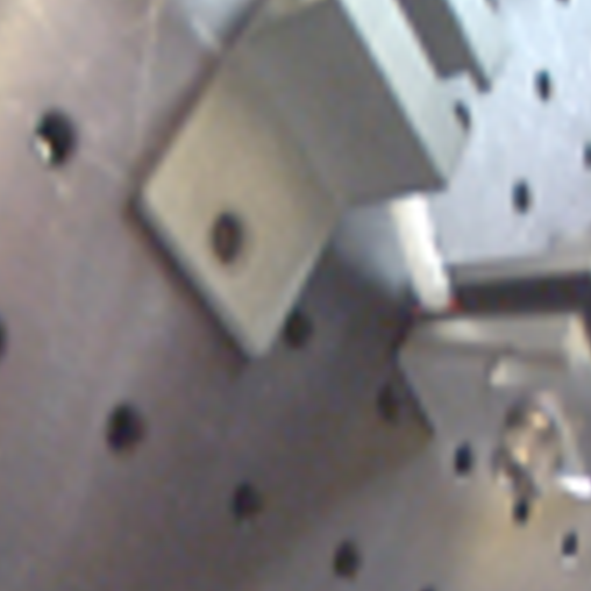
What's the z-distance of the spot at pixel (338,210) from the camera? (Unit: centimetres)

13 centimetres

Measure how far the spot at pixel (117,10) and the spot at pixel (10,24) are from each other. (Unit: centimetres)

2 centimetres

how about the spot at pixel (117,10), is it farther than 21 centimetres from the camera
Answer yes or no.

no

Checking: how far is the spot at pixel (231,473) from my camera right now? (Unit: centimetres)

12 centimetres

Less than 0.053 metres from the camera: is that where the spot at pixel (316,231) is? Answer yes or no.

no

